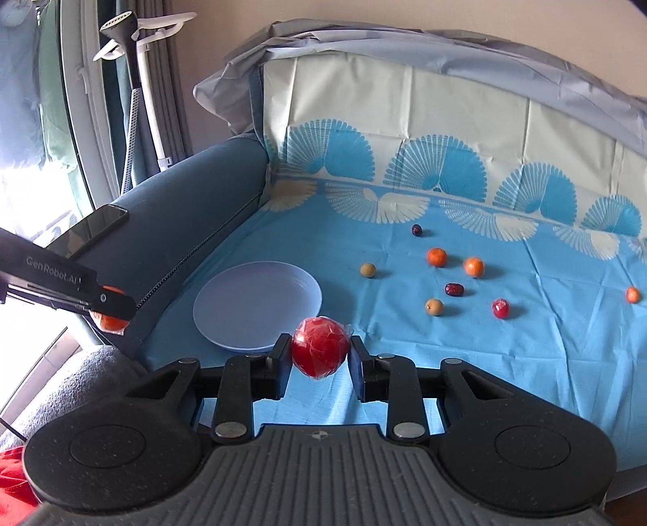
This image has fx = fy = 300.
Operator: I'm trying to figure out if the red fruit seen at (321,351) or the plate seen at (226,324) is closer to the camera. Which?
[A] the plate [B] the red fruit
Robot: B
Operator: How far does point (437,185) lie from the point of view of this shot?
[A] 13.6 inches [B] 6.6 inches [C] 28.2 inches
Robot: C
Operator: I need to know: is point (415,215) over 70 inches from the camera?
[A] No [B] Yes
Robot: A
